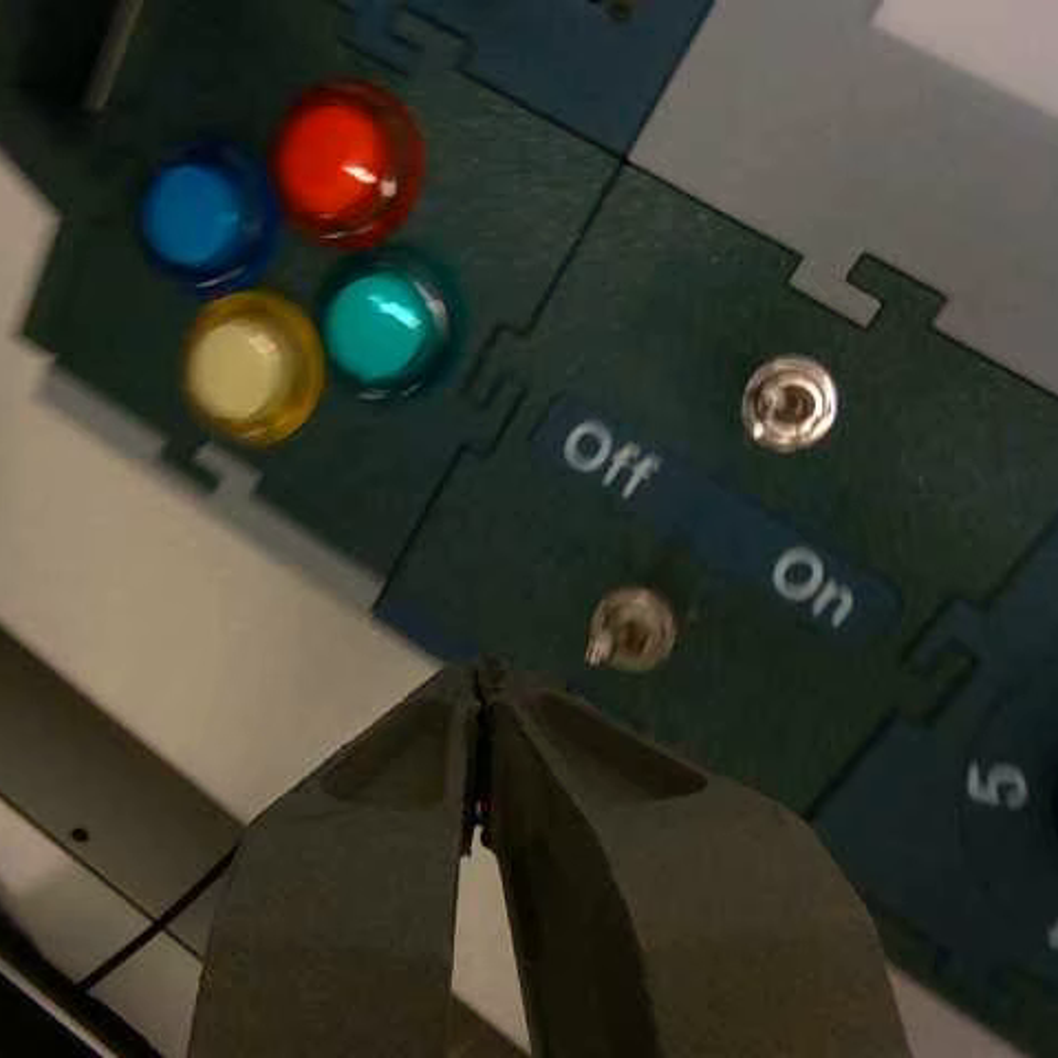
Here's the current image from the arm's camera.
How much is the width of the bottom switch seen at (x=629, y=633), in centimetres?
1.7 centimetres

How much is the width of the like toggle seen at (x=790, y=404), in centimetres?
1.7 centimetres

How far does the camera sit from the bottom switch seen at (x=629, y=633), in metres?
0.190 metres

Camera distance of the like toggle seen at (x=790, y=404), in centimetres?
17.0 centimetres

